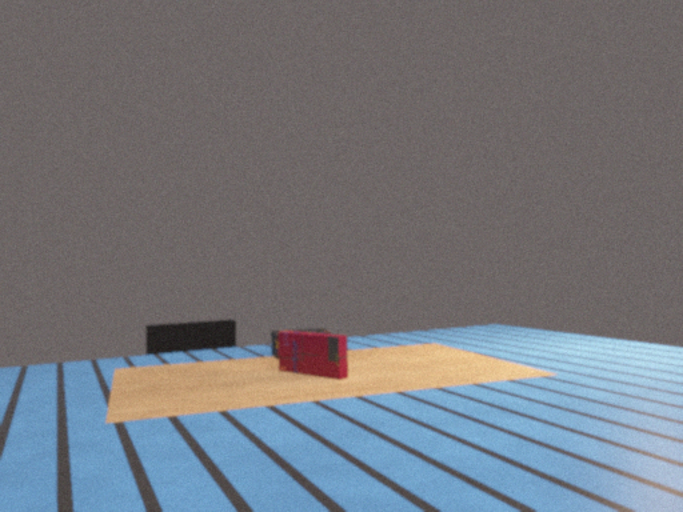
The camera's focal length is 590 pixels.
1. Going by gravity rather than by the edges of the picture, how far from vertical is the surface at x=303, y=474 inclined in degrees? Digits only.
90
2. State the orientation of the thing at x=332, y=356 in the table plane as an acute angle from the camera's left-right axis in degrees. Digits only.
41
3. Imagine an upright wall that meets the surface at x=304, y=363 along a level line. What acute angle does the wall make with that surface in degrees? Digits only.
0
